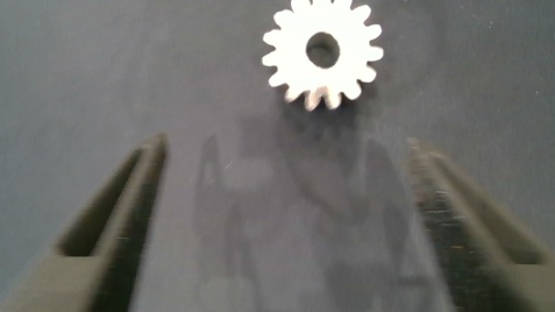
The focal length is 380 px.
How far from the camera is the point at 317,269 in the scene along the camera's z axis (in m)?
0.209

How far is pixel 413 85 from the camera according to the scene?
0.196 meters

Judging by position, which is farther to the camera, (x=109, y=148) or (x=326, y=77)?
(x=109, y=148)

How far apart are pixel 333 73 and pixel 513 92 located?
0.099 m

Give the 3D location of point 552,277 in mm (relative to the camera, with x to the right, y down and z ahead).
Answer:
(55, 24, 78)

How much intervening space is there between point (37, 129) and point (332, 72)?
0.544ft

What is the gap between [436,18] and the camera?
0.192 meters

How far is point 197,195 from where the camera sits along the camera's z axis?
0.678 ft

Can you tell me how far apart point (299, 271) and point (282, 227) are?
1.06 inches

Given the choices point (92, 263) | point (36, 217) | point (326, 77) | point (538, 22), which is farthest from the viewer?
point (36, 217)

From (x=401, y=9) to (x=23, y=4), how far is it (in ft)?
0.659

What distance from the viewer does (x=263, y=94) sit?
19.9 cm

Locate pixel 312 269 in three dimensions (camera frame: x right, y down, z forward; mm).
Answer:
(19, 63, 209)

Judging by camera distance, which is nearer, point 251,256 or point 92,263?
point 92,263

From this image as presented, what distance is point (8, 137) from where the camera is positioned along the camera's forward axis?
0.206 m

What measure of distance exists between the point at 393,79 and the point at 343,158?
0.047 metres

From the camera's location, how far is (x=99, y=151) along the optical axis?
20.5 centimetres

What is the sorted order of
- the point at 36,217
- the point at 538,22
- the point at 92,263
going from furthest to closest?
the point at 36,217 > the point at 538,22 > the point at 92,263

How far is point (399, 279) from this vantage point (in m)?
0.208

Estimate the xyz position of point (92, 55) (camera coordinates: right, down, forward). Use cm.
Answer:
(-10.1, -5.5, 19.9)

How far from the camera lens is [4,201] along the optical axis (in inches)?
8.29

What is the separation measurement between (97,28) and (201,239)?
129 millimetres

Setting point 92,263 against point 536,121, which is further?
point 536,121
